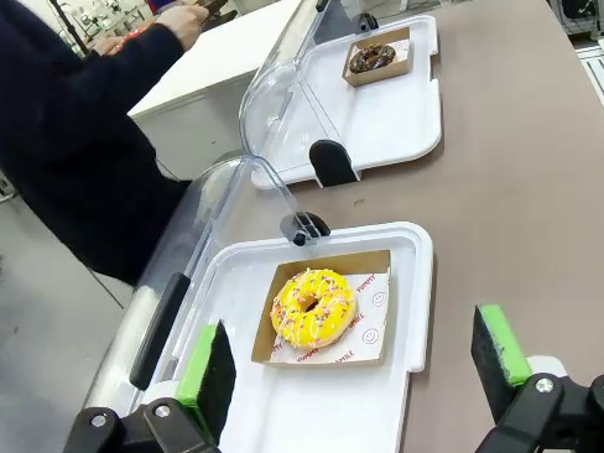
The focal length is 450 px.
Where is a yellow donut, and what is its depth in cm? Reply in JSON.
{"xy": [313, 305], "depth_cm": 47.6}
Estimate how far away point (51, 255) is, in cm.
272.1
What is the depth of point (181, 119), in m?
1.381
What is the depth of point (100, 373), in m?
0.312
